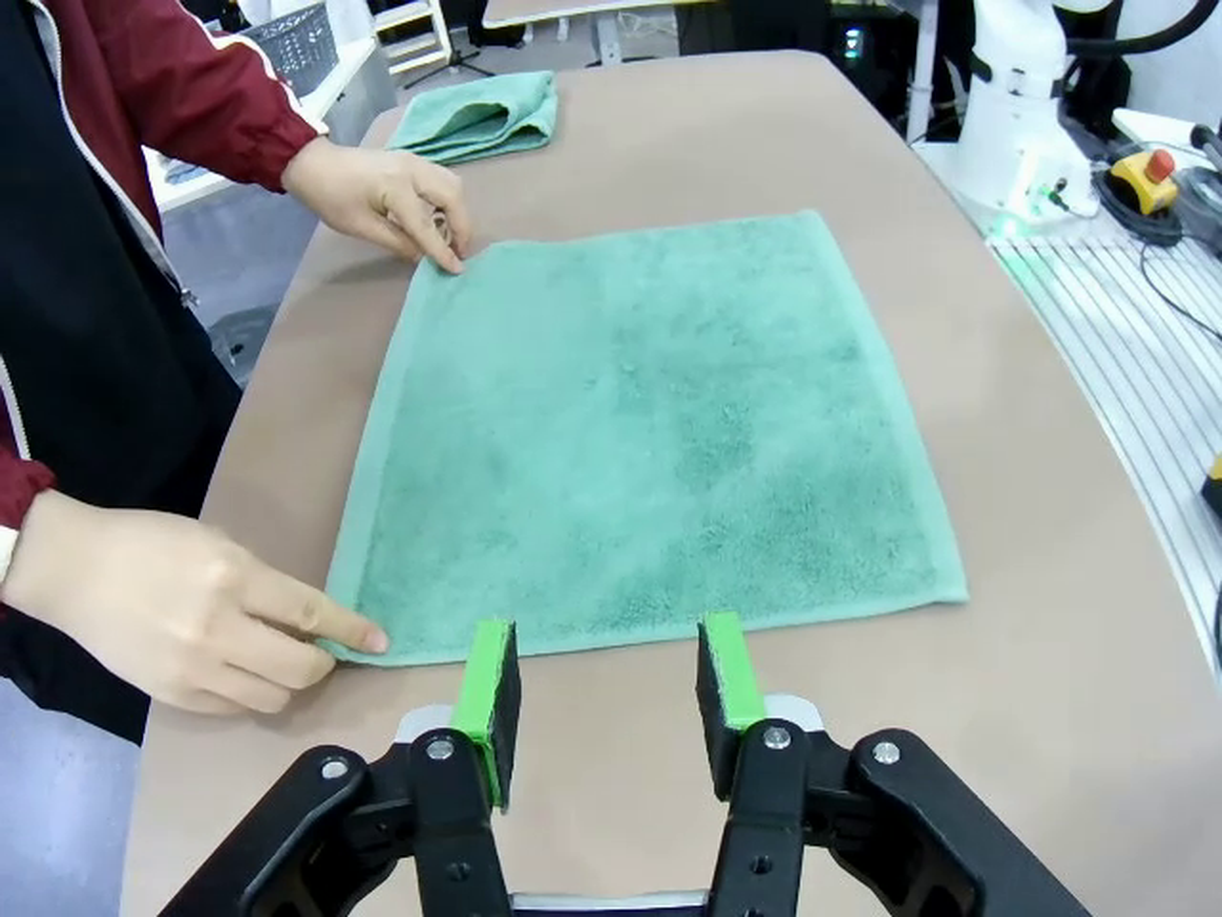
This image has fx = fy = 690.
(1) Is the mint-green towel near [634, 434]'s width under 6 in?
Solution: nope
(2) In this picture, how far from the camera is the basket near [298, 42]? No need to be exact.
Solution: roughly 90 cm
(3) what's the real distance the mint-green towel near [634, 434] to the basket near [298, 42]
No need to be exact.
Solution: roughly 98 cm
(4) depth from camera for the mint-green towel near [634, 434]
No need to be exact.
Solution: roughly 41 cm
